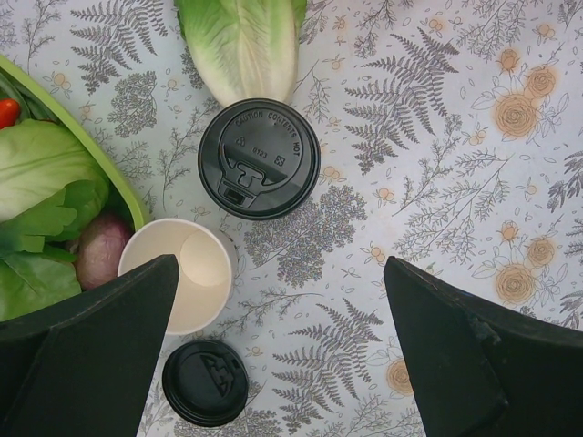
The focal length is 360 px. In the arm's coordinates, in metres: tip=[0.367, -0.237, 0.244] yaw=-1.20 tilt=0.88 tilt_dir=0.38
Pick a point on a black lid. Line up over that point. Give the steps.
Black lid: at (260, 149)
Where the gripper would land: (287, 240)
Offset right in the picture ≈ -0.019 m
Offset up in the picture ≈ 0.070 m
Picture right, in the arm's axes = (cos(yaw), sin(yaw)) = (cos(-1.20), sin(-1.20)) = (0.362, -0.932)
Picture up, in the arm's axes = (-sin(yaw), cos(yaw)) = (0.932, 0.362)
Move = offset right × picture right + offset up × picture up = -0.019 × (0.362, -0.932) + 0.070 × (0.932, 0.362) = (0.058, 0.043) m
New position = tip + move = (0.367, -0.237) + (0.058, 0.043) = (0.425, -0.194) m
Distance to move = √(0.058² + 0.043²) = 0.072 m
Lined up already (within 0.02 m)? 0.072 ≥ 0.02, so no
